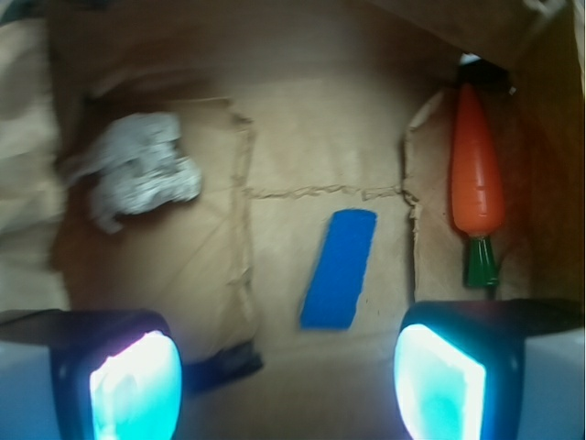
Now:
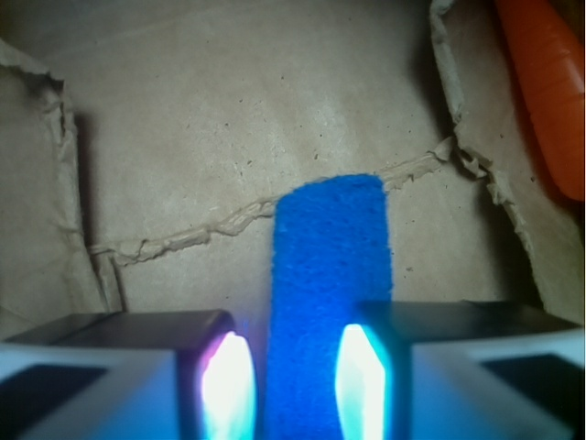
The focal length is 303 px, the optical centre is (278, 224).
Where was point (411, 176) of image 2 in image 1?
[380, 195]
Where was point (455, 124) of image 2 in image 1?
[405, 178]
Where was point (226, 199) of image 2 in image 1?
[298, 182]
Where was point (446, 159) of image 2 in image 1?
[399, 192]
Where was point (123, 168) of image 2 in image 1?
[261, 158]
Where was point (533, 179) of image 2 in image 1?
[444, 213]
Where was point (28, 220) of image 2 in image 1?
[221, 169]
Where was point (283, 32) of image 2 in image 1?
[343, 113]
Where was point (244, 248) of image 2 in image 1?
[299, 204]
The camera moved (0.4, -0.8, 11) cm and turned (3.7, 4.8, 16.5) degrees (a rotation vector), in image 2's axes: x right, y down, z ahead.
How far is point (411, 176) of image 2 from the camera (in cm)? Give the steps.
Match in image 1: (380, 195)
Lens distortion: small
Corrected for the turn = (380, 195) rotated by (-3.7, -4.8, -16.5) degrees = (343, 191)
Parallax in x = 343 - 411 = -68 px
Pixels from centre = 343 - 278 = 65 px
Depth = (focal length · move right - pixels from centre · move ahead) / parallax = (303 · 0.4 - 65 · 11) / (-68) = (121.2 - 715) / (-68) = -593.8 / (-68) = 8.7 cm
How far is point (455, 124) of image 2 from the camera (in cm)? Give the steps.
Match in image 1: (405, 178)
Lens distortion: too large to triangulate
Depth by eye ≈ 8.3 cm
